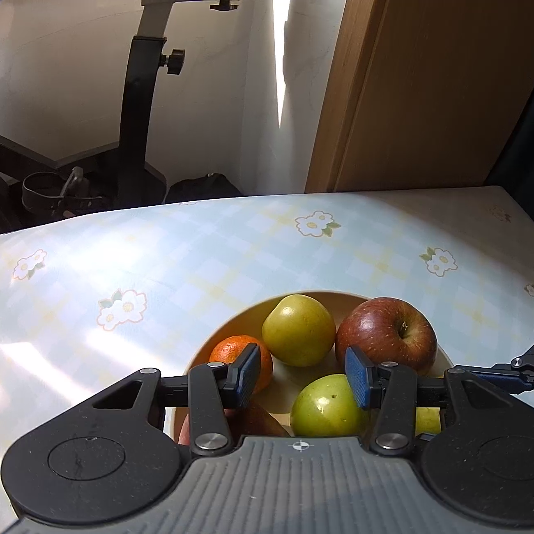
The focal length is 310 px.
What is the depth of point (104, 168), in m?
0.51
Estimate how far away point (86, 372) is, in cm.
17.4
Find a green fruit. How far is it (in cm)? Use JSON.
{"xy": [299, 332], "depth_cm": 18.0}
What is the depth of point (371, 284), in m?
0.27
